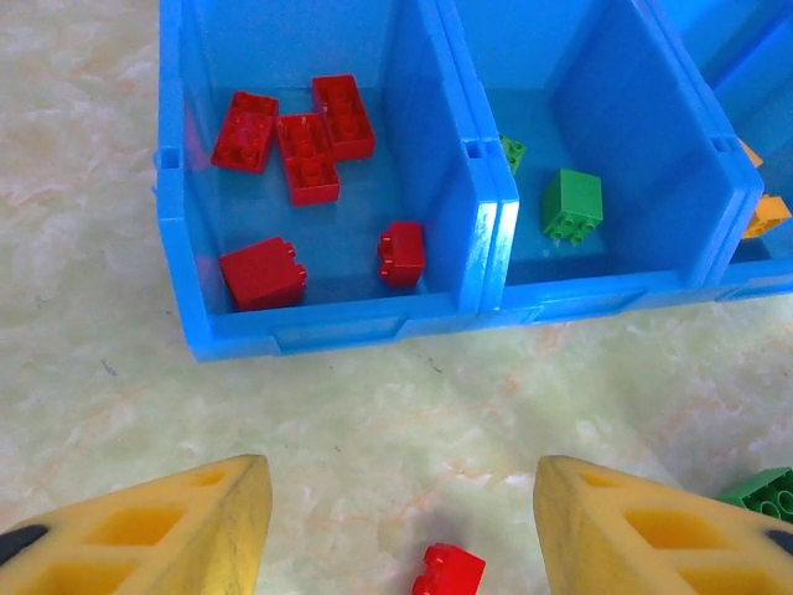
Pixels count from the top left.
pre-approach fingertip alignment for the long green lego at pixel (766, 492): right by 22.4 centimetres and down by 17.7 centimetres
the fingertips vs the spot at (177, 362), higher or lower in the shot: lower
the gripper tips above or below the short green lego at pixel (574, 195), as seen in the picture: below
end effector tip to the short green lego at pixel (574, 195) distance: 29.7 centimetres
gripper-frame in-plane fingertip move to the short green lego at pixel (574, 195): right by 12.0 centimetres and down by 3.3 centimetres
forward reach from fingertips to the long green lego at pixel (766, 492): 13.6 centimetres
